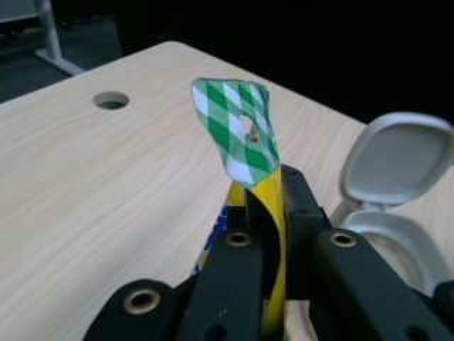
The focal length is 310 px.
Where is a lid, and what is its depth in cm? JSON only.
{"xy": [406, 149], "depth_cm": 22.1}
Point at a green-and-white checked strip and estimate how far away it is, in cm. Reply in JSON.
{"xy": [243, 159], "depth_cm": 7.6}
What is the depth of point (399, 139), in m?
0.214
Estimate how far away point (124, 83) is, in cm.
49.3
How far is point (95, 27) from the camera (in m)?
2.183
